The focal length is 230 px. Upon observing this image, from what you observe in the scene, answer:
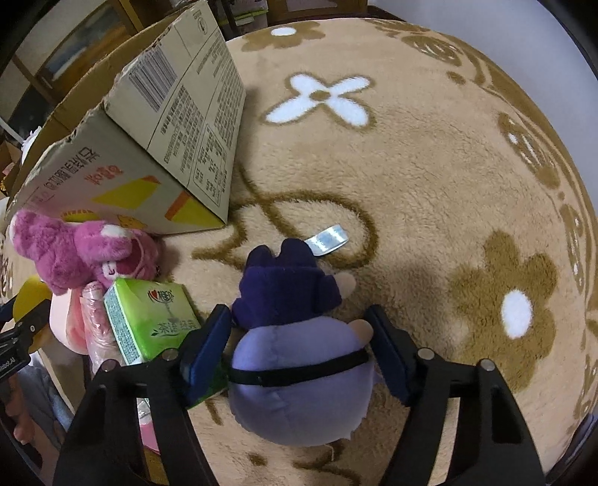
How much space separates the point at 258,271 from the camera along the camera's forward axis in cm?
10.3

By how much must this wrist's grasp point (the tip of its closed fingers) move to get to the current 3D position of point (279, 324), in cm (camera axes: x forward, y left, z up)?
(-3.6, 0.9, 0.4)

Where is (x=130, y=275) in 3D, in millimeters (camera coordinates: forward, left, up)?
(115, 104, -17)

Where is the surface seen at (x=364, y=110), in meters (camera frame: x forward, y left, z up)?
(0.148, -0.050, 0.105)

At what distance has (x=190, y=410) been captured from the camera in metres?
0.120

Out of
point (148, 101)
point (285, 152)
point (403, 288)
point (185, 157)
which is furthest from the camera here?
point (285, 152)

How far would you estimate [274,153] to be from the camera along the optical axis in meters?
0.153

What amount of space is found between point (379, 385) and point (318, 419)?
0.052m

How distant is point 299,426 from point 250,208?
0.408 ft

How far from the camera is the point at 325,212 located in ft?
0.442

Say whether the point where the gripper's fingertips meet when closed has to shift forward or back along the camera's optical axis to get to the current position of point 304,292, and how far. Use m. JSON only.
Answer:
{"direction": "back", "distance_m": 0.029}

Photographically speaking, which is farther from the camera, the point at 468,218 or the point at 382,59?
the point at 382,59

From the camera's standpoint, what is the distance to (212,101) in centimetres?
11.6

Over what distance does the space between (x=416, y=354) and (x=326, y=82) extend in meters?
0.211

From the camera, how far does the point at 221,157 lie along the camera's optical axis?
5.26 inches

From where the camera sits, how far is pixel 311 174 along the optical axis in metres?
0.142

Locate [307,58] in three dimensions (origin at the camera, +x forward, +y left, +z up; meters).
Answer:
(0.184, -0.009, 0.201)

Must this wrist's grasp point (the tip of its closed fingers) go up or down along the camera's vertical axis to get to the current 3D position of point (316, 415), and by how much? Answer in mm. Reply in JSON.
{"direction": "down", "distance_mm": 28}

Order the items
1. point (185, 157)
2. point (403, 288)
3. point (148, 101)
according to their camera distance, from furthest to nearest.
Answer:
1. point (403, 288)
2. point (185, 157)
3. point (148, 101)

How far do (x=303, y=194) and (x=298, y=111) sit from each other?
80 millimetres

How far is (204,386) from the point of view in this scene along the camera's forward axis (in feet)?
0.230

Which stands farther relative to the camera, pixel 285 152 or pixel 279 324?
pixel 285 152

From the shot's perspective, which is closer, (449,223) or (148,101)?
(148,101)

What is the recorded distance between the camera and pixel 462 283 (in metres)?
0.112

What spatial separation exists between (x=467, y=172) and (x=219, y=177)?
169mm

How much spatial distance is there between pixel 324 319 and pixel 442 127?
164 millimetres

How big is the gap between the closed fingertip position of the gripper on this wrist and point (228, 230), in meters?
0.068
